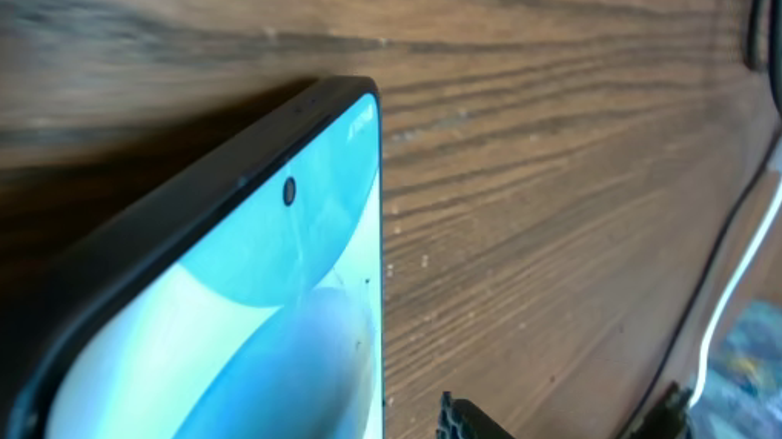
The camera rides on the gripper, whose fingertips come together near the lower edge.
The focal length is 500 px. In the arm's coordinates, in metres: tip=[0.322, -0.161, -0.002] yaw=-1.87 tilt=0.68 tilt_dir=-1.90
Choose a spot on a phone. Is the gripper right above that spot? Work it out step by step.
Phone: at (171, 307)
Going straight down, the gripper lands at: (330, 418)
Offset right in the picture ≈ -0.029 m
Offset up in the picture ≈ 0.043 m
Picture right, in the arm's axes = (cos(yaw), sin(yaw)) = (cos(-1.87), sin(-1.87)) = (-0.295, -0.956)
Picture up, in the arm's axes = (-sin(yaw), cos(yaw)) = (0.956, -0.295)
Move = offset right * picture right + offset up * picture up = -0.029 * (-0.295, -0.956) + 0.043 * (0.956, -0.295) = (0.050, 0.015) m
Target = tip + move = (0.322, -0.161) + (0.050, 0.015) = (0.372, -0.146) m
Distance to move = sqrt(0.050^2 + 0.015^2) = 0.052 m
Lined up (within 0.02 m)? 0.052 >= 0.02, so no
